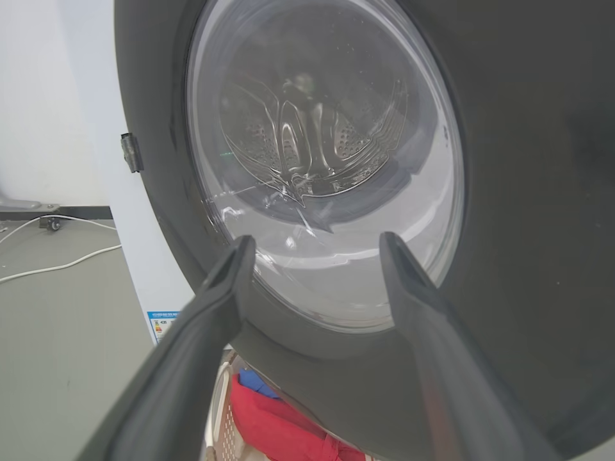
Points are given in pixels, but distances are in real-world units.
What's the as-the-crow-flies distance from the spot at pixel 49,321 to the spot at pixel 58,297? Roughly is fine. 9 cm
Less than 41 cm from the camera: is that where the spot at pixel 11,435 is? no
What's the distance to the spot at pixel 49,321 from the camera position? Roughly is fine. 76 cm
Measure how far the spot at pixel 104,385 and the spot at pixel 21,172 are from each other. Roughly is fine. 82 cm
